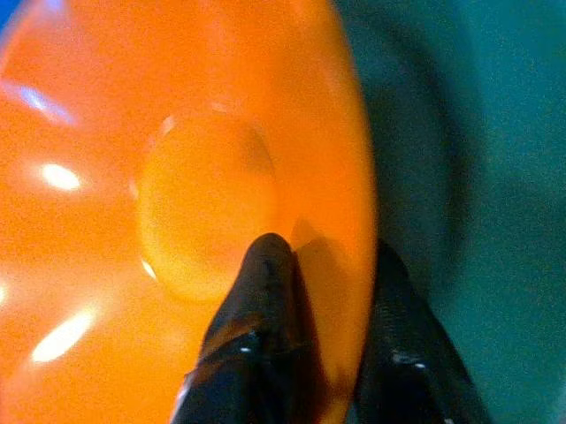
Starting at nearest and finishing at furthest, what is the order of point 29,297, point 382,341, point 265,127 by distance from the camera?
point 382,341 < point 265,127 < point 29,297

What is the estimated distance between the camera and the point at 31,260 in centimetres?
16.5

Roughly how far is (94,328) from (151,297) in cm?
3.0

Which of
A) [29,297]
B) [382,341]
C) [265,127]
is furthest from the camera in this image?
[29,297]

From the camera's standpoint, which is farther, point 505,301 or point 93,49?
point 93,49

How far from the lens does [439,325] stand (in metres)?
0.064

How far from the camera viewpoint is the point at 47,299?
0.535 ft

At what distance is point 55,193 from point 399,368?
0.171 meters

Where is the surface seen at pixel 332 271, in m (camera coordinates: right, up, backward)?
(0.010, -0.013, -0.075)

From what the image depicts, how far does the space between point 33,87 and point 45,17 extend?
33mm

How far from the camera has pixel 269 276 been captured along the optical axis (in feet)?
0.242

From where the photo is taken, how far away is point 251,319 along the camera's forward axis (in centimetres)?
6.4

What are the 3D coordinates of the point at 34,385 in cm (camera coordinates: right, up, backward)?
(-10.4, -7.3, -14.9)

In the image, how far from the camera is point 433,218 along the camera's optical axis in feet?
0.295

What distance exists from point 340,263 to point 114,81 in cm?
13.2

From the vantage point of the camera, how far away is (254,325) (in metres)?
0.063

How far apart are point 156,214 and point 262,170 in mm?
61

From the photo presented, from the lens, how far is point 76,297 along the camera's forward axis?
6.46 inches

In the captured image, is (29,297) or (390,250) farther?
(29,297)

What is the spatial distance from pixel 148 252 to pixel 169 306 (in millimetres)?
27

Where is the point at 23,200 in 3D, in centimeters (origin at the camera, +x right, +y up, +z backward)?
(-12.1, 0.4, -16.5)

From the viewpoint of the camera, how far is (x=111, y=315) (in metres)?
0.159
